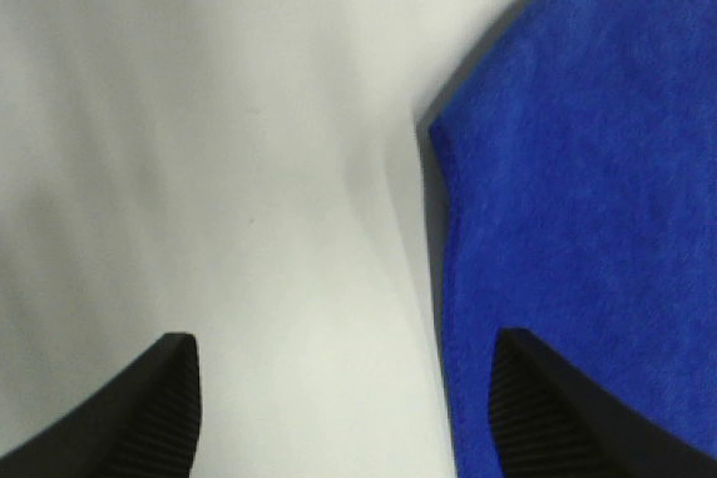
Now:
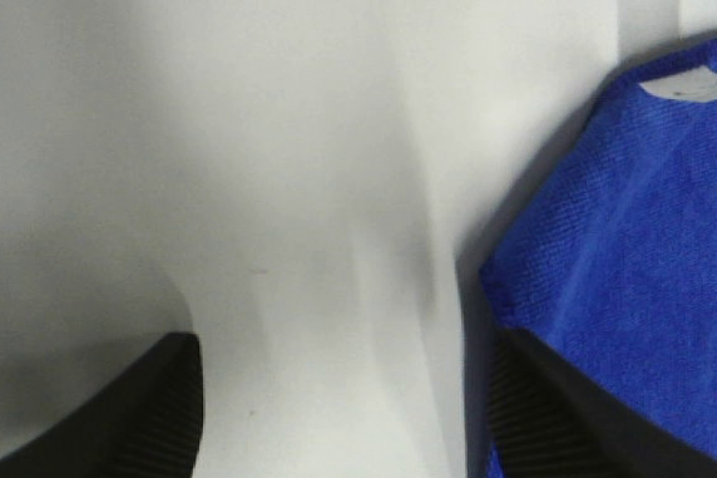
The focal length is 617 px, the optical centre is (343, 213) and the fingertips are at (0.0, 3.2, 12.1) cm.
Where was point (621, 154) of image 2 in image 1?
[545, 28]
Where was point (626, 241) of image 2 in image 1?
[571, 116]
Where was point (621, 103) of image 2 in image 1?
out of view
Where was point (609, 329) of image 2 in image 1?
[560, 195]
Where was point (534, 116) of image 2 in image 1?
[476, 4]
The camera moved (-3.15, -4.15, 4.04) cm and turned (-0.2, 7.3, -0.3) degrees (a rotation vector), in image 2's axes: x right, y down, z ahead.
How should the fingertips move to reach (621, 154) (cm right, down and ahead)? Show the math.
Match in image 1: (545, 28)
Lens distortion: small
With the camera's turn undone = (545, 28) rotated by (0.2, -7.3, 0.3) degrees = (462, 33)
Parallax in x = 462 - 621 = -159 px
Pixels from centre = 462 - 343 = 119 px
Depth = (focal length * move right - pixels from centre * move ahead) / parallax = (617 * (-3.15) - 119 * 4.04) / (-159) = (-1943.55 - 480.76) / (-159) = -2424.31 / (-159) = 15.2 cm
Right of the camera = (x - centre x) * depth / focal length = (621 - 343) * 15.2 / 617 = 6.8 cm
Down from the camera = (y - centre y) * depth / focal length = (154 - 213) * 15.2 / 617 = -1.5 cm
From the fingertips = (right, down, depth) - fingertips = (6.8, -1.5, 15.2) - (0.0, 3.2, 12.1) = (6.8, -4.7, 3.1) cm
Between the fingers? no
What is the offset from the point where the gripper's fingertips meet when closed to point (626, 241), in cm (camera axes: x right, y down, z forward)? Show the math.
Match in image 1: (571, 116)
Lens distortion: small
With the camera's turn undone = (571, 116) rotated by (0.2, -7.3, 0.3) degrees = (486, 118)
Parallax in x = 486 - 626 = -140 px
Pixels from centre = 486 - 343 = 143 px
Depth = (focal length * move right - pixels from centre * move ahead) / parallax = (617 * (-3.15) - 143 * 4.04) / (-140) = (-1943.55 - 577.72) / (-140) = -2521.27 / (-140) = 18.0 cm
Right of the camera = (x - centre x) * depth / focal length = (626 - 343) * 18.0 / 617 = 8.3 cm
Down from the camera = (y - centre y) * depth / focal length = (241 - 213) * 18.0 / 617 = 0.8 cm
From the fingertips = (right, down, depth) - fingertips = (8.3, 0.8, 18.0) - (0.0, 3.2, 12.1) = (8.3, -2.4, 5.9) cm
Between the fingers? no
